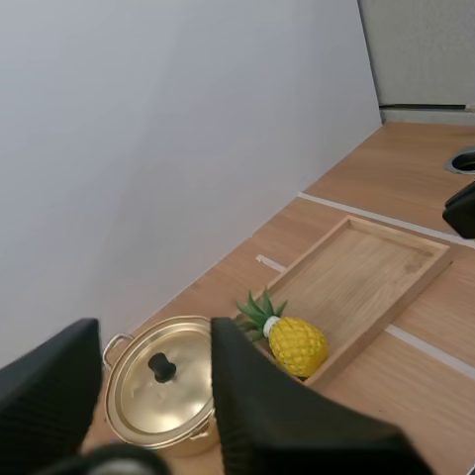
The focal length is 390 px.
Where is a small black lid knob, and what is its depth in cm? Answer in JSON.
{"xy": [163, 368], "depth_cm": 44.0}
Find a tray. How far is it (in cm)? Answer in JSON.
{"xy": [354, 281], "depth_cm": 52.3}
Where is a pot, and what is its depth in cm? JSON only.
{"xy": [159, 398], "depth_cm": 43.4}
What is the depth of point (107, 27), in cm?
49.7
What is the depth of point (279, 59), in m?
0.645
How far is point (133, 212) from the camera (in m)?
0.597
